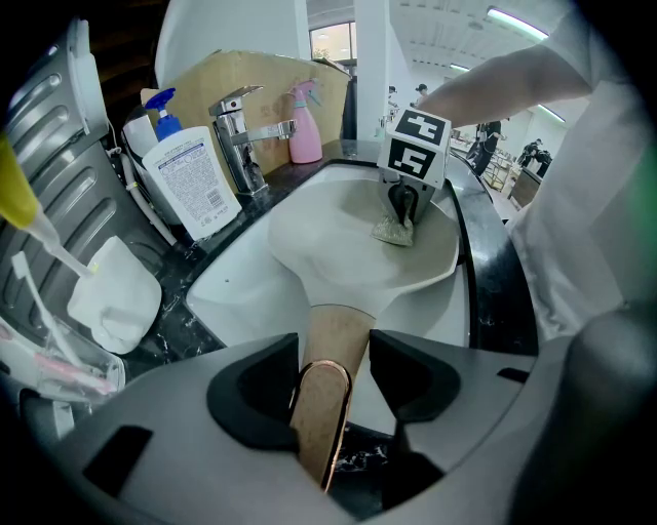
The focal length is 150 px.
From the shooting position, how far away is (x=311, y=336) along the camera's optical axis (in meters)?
0.11

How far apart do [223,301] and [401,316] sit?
0.24 m

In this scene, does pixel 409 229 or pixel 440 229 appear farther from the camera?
pixel 409 229

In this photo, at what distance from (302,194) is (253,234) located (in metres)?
0.13

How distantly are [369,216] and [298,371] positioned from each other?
1.038ft

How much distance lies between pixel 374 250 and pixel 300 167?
0.27 meters

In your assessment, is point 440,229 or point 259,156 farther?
point 259,156

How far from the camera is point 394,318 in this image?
0.13 metres

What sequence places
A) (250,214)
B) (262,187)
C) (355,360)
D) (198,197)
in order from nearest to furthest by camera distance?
1. (355,360)
2. (198,197)
3. (250,214)
4. (262,187)

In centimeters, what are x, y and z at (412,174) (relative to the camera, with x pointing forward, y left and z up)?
(17.7, -10.9, 11.3)

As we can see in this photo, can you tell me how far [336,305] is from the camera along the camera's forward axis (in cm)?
12.8

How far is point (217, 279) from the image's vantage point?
0.20m

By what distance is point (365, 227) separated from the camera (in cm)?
33.1

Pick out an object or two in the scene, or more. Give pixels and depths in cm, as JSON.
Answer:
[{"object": "pan handle", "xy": [335, 333], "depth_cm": 10.6}]

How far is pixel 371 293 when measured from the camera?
0.14m

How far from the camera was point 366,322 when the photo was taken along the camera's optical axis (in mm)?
114

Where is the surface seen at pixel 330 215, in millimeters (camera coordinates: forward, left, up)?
(326, -1, 94)

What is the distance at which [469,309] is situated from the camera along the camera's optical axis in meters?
0.12
